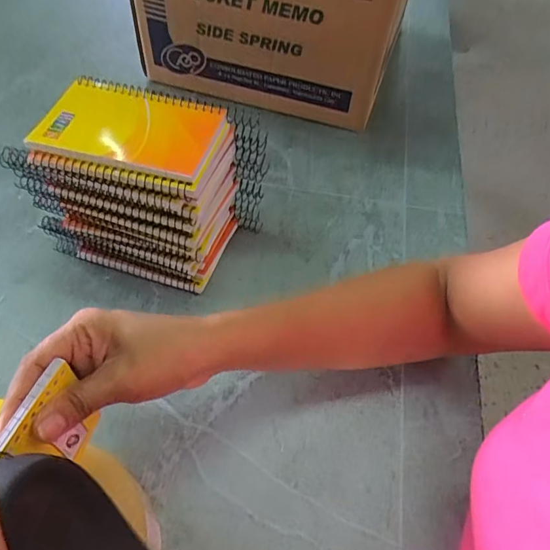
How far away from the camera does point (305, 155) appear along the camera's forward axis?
538 mm

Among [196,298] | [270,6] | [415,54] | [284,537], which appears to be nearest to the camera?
[284,537]

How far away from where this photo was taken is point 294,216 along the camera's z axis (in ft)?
1.561

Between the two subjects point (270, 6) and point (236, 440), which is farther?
point (270, 6)

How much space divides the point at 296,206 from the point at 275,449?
253 mm

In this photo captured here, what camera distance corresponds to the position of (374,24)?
537 mm

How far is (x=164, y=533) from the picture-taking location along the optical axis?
30.5cm

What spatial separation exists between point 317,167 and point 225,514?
1.207ft

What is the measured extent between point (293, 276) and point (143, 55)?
382 millimetres

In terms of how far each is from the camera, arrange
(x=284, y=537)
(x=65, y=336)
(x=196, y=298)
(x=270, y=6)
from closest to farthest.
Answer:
(x=65, y=336) < (x=284, y=537) < (x=196, y=298) < (x=270, y=6)

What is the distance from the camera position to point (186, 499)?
318mm

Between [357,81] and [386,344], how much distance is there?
550 millimetres

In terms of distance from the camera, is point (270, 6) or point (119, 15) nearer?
point (270, 6)

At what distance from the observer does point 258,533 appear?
0.309 metres

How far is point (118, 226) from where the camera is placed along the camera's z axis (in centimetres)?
37.9

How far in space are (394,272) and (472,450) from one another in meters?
0.149

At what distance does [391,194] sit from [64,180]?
330 mm

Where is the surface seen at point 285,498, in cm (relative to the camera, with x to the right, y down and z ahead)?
(0.8, 15.9, 32.2)

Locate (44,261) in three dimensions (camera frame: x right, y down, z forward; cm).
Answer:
(-22.1, -1.3, 42.9)

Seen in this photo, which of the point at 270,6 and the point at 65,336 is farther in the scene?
the point at 270,6

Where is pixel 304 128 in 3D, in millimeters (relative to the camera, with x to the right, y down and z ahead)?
(36, -184, 570)

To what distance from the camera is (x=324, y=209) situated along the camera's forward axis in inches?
19.17

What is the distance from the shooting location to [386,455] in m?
0.343
